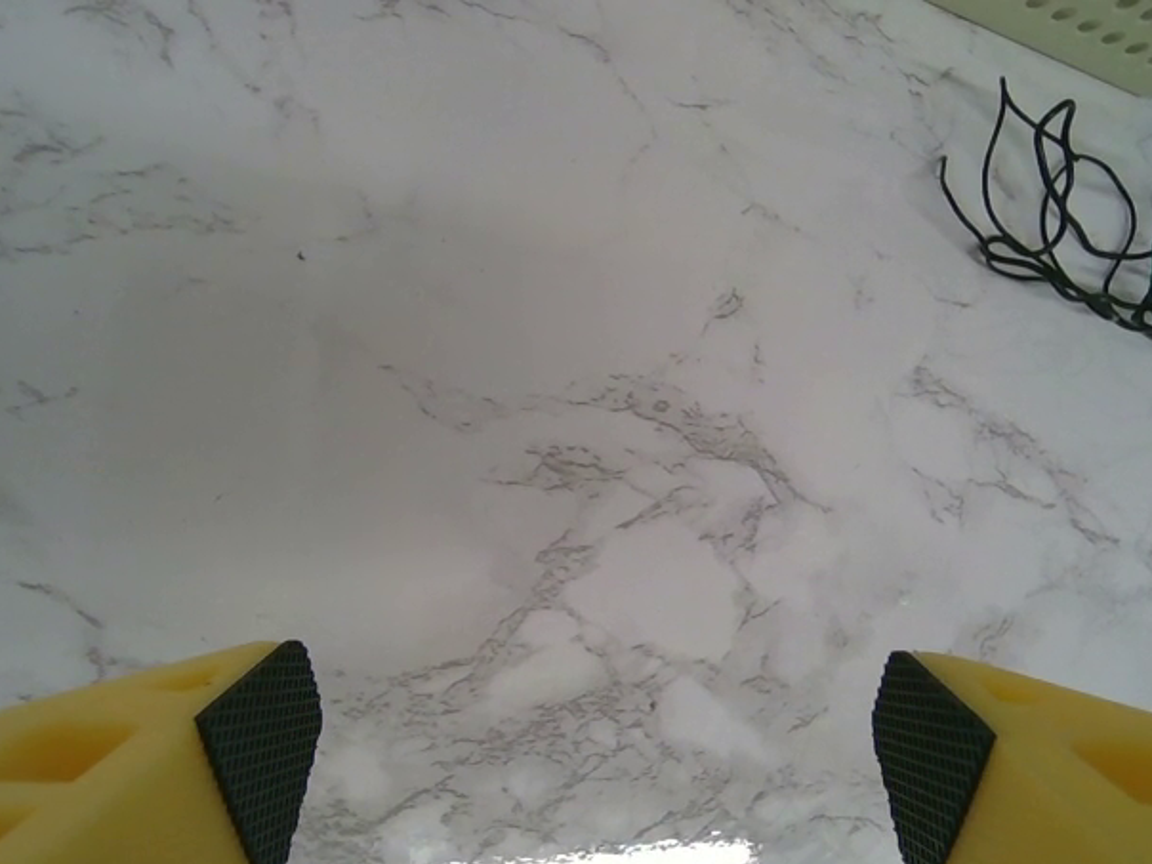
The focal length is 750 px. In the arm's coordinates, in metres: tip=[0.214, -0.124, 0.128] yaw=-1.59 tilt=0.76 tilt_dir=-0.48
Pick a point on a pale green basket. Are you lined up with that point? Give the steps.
Pale green basket: at (1141, 46)
Going straight down, the gripper lands at: (430, 623)
Offset right in the picture ≈ 0.284 m
Offset up in the picture ≈ 0.236 m
Picture right, in the arm's axes = (cos(yaw), sin(yaw)) = (cos(-1.59), sin(-1.59)) = (-0.019, -1.000)
Picture up, in the arm's axes = (-sin(yaw), cos(yaw)) = (1.000, -0.019)
Move = offset right · picture right + offset up · picture up = 0.284 · (-0.019, -1.000) + 0.236 · (1.000, -0.019) = (0.231, -0.288) m
Target = tip + move = (0.214, -0.124) + (0.231, -0.288) = (0.445, -0.412) m
Distance to move = √(0.231² + (-0.288)²) = 0.369 m
Lined up (within 0.02 m)? 0.369 ≥ 0.02, so no
